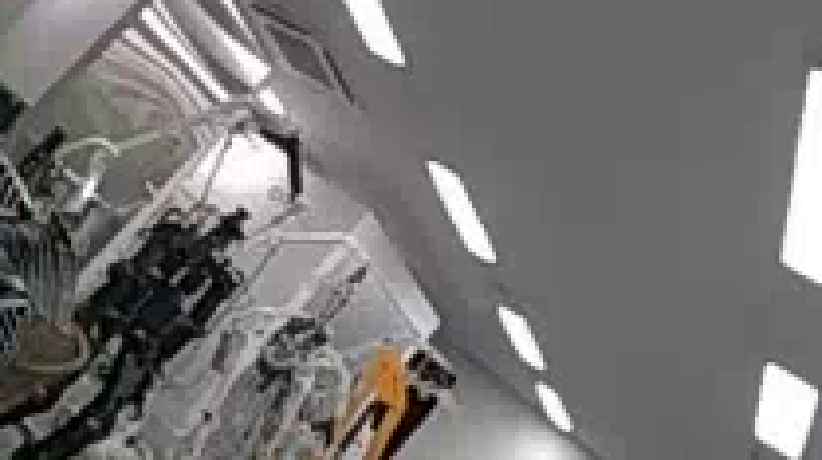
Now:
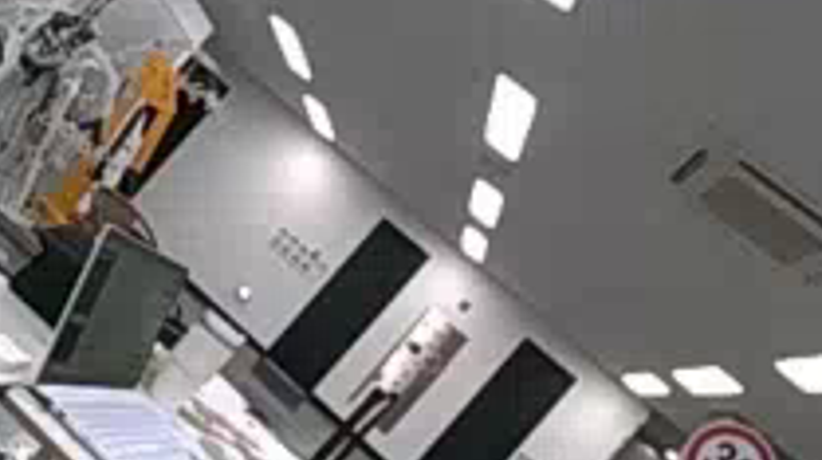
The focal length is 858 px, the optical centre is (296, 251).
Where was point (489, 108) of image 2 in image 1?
[758, 400]
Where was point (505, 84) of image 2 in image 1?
[776, 374]
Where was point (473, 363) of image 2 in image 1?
out of view
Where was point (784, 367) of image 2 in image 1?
out of view
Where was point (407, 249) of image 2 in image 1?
out of view
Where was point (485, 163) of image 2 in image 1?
out of view
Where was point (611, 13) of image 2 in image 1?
out of view
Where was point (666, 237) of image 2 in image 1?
out of view
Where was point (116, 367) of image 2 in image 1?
out of view
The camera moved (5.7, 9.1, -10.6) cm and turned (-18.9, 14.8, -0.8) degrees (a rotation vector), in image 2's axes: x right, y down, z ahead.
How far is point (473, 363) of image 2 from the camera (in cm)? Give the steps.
In image 1: out of view, so can't triangulate
Estimated depth ~ 949.6 cm
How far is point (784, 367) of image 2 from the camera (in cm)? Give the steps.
In image 1: out of view, so can't triangulate
Estimated depth ~ 537.2 cm
